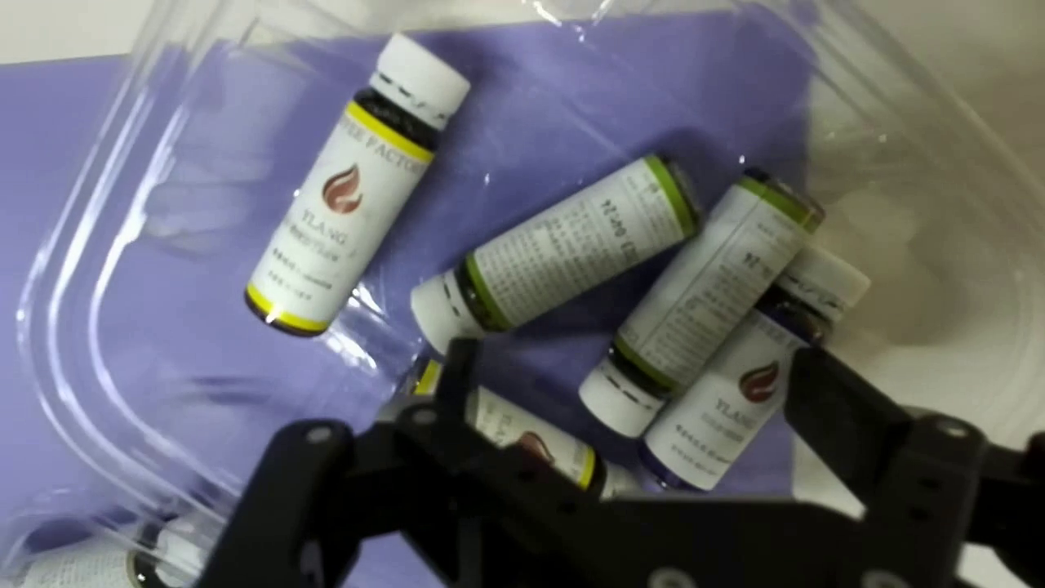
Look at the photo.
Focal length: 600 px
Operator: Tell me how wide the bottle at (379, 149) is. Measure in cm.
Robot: roughly 2.4 centimetres
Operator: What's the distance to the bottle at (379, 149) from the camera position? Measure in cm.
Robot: roughly 15.1 centimetres
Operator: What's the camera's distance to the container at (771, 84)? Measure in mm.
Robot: roughly 165 millimetres
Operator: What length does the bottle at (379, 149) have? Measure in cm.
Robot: roughly 8.2 centimetres
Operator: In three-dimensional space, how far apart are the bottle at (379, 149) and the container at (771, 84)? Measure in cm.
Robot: roughly 10.8 centimetres
